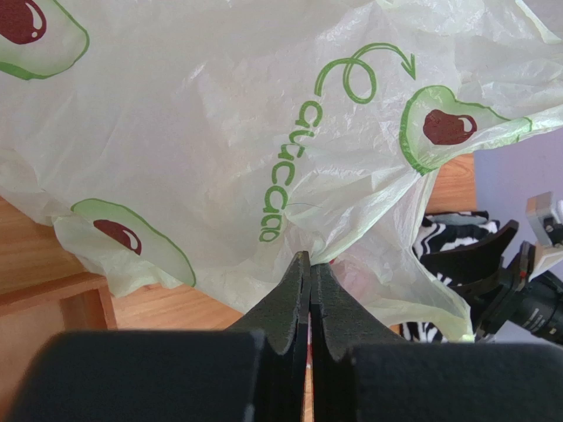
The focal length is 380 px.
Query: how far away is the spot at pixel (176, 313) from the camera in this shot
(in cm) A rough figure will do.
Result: 36 centimeters
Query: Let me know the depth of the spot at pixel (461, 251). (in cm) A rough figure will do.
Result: 44 centimeters
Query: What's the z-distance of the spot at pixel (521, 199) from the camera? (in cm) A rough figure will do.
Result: 81 centimeters
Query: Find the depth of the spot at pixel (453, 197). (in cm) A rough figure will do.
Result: 76 centimeters
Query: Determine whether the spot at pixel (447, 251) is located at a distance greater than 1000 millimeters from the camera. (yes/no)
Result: no
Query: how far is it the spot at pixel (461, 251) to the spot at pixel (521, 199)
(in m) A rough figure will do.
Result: 0.50 meters
